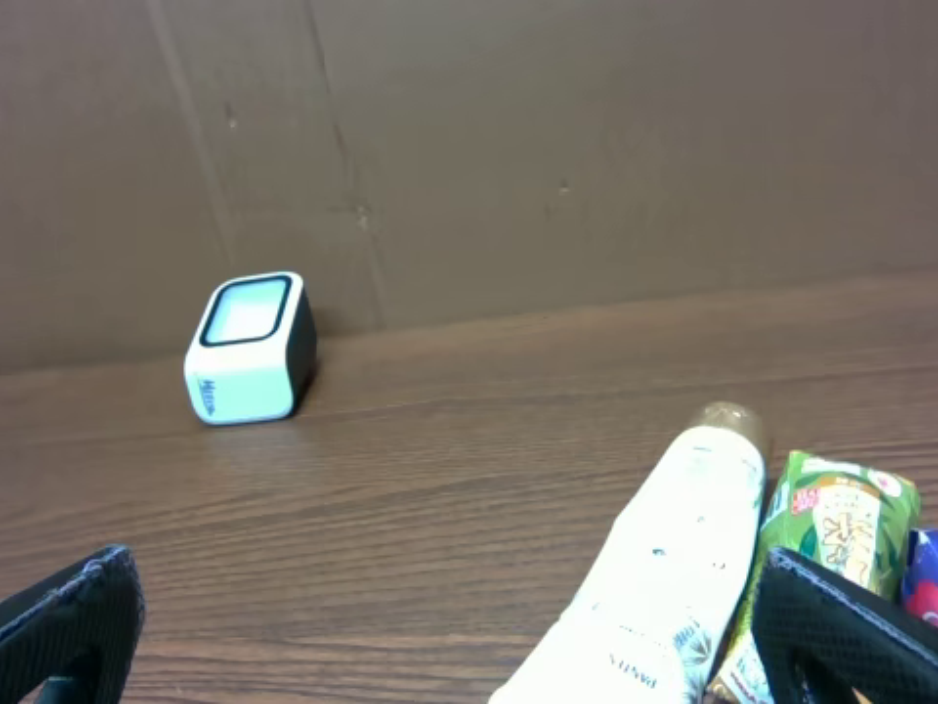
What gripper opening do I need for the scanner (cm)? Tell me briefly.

The scanner has a width of 11.2 centimetres.

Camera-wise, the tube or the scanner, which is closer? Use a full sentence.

When the tube and the scanner are compared by distance to the camera, the closer is the tube.

